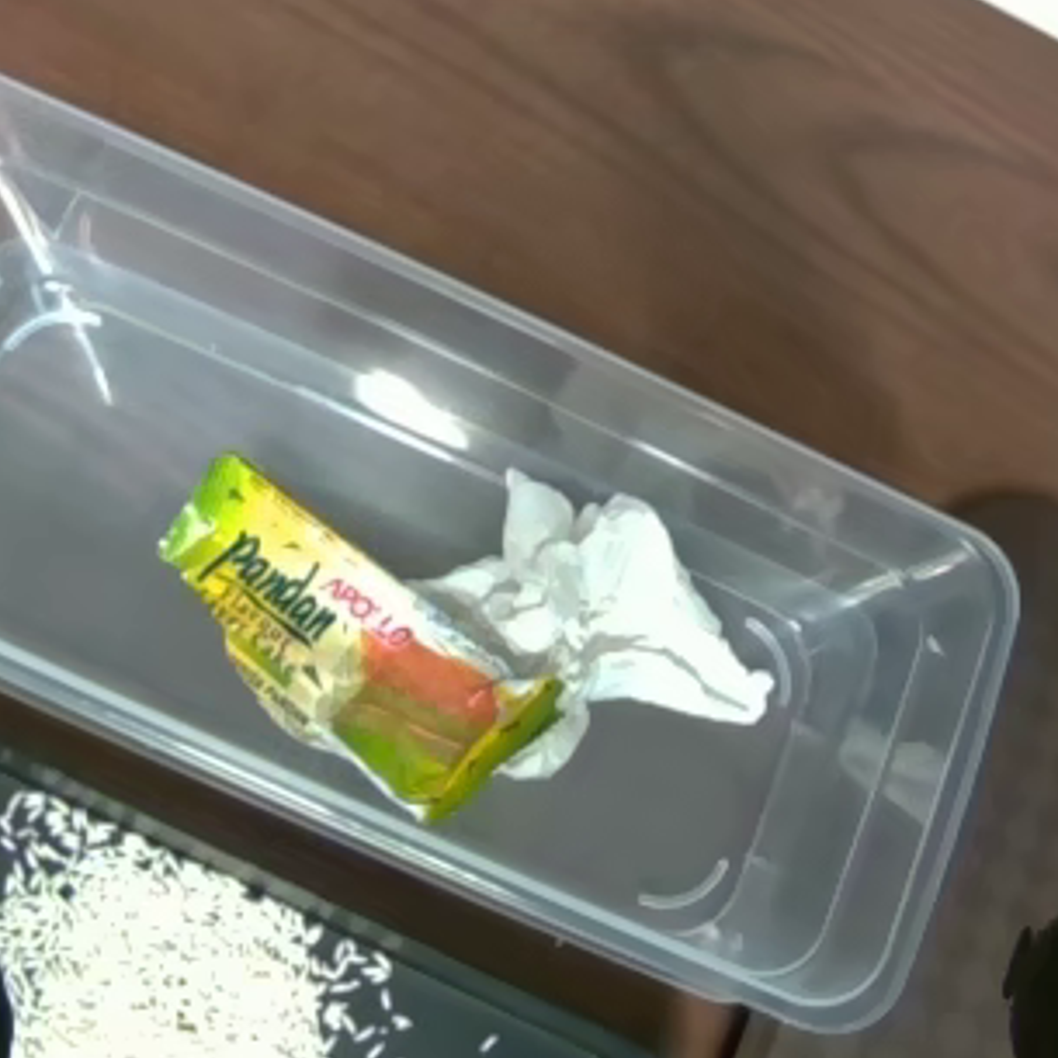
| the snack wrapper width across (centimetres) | 5.3 |
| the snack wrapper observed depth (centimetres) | 33.5 |
